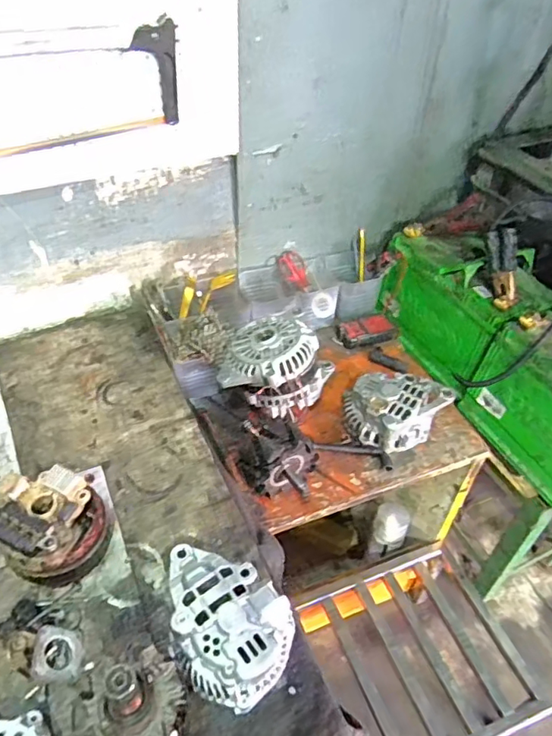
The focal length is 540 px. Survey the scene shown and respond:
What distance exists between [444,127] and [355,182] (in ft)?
0.639

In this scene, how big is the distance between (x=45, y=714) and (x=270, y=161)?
81.1 centimetres

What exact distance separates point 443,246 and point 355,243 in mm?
171

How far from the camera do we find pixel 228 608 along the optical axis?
0.527m

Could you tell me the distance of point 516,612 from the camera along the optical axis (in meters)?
1.150

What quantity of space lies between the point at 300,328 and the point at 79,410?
13.67 inches

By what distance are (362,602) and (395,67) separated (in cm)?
91.2

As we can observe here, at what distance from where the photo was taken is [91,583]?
605 mm

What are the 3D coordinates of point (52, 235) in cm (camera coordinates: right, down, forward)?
(-34.7, -20.6, 84.2)

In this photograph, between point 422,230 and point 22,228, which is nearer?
point 22,228

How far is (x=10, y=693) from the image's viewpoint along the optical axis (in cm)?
53.0

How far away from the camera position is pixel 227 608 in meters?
0.527

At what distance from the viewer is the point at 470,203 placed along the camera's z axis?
100.4cm

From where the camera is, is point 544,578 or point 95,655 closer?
point 95,655

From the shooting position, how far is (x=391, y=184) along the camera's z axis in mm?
1062

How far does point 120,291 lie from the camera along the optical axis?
0.966m

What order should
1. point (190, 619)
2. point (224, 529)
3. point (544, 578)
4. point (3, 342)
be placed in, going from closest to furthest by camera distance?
1. point (190, 619)
2. point (224, 529)
3. point (3, 342)
4. point (544, 578)

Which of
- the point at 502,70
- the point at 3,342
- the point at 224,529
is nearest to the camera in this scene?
the point at 224,529

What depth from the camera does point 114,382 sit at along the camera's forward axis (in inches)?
32.80

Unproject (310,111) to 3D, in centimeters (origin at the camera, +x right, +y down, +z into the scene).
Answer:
(5.6, -41.4, 87.3)

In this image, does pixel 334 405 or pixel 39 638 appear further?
pixel 334 405

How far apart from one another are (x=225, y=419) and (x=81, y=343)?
10.54 inches

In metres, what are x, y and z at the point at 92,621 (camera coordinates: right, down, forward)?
(-0.196, 0.270, 0.578)
